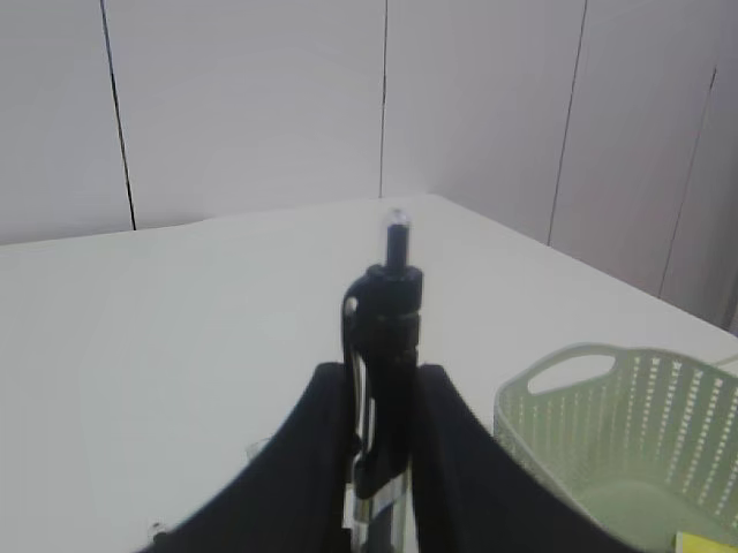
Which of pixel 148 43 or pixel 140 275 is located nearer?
pixel 140 275

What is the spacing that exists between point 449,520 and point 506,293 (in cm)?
58.3

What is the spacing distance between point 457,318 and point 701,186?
104.0 centimetres

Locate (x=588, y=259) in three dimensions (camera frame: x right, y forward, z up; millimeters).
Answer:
(482, 1253, -3)

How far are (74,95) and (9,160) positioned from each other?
11.3cm

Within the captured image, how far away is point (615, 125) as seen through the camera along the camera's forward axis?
1.133m

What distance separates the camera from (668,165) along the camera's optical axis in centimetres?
125.1

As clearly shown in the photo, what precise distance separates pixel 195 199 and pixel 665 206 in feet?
3.423

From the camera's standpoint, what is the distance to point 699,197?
1.342m

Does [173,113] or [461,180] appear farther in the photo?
[461,180]

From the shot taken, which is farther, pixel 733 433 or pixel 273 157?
pixel 273 157

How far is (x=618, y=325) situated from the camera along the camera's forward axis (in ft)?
1.892

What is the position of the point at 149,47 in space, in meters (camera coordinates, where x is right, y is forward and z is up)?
(-0.278, 0.723, 0.267)

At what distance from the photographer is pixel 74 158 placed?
73.2 centimetres

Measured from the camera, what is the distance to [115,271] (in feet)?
2.163

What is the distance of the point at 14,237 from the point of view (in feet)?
2.413

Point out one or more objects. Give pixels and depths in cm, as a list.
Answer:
- dark pen [391, 334]: 10.8 cm

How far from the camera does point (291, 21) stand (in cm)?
78.7
